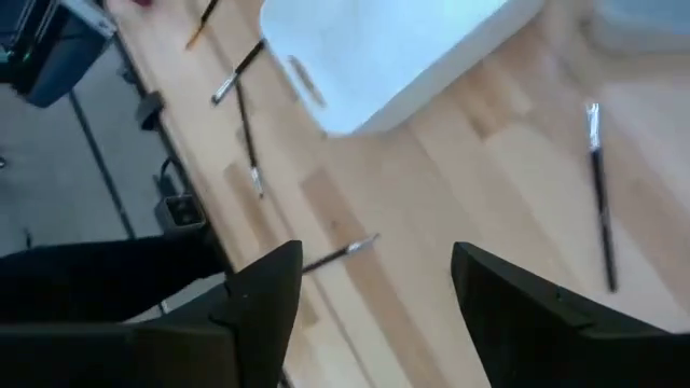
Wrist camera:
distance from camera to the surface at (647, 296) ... 24.7 centimetres
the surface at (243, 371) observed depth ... 6.3 centimetres
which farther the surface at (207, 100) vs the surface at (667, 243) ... the surface at (207, 100)
